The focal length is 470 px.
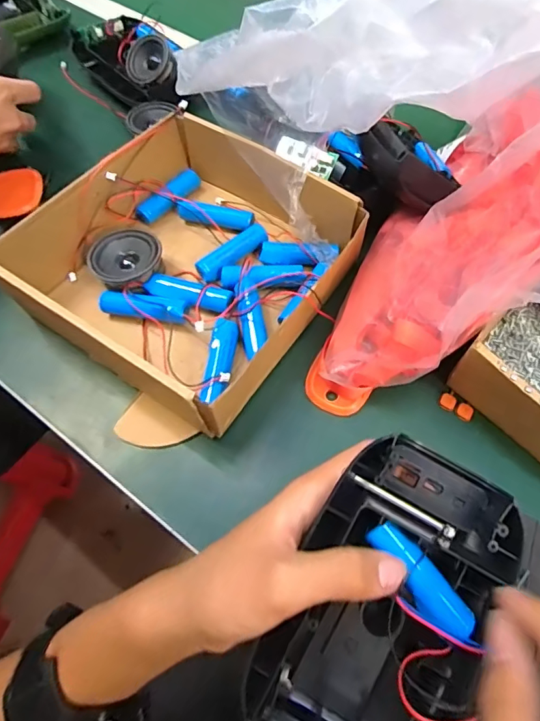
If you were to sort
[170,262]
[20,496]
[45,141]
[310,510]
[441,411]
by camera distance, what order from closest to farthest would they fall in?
[310,510] < [441,411] < [170,262] < [45,141] < [20,496]

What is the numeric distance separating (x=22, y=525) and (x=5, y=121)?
0.861 meters

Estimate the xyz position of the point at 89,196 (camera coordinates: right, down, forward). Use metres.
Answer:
(-0.140, -0.133, 0.382)

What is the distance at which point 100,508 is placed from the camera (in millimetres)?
1156

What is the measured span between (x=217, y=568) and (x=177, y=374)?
0.148m

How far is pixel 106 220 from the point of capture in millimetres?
403

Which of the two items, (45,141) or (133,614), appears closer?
(133,614)

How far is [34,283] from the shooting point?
38.6 cm

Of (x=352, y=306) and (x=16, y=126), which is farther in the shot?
(x=16, y=126)

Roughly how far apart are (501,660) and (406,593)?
0.061 metres

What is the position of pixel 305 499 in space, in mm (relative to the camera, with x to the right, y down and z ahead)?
(21, 71, 262)

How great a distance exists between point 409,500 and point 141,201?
12.82 inches

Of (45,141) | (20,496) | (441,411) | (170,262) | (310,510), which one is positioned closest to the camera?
(310,510)

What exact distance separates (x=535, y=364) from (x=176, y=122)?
0.372 metres

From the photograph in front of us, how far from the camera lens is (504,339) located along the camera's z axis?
359mm

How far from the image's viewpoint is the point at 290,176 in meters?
0.366

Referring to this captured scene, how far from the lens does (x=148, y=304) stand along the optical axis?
1.213ft

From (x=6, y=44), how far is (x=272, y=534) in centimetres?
55.0

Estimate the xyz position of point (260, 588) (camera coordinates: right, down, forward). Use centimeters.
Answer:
(-0.2, 10.1, 23.2)

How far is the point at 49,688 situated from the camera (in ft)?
0.951

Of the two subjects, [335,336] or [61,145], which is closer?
[335,336]

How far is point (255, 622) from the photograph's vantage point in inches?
9.14

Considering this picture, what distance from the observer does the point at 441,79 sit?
17.6 centimetres
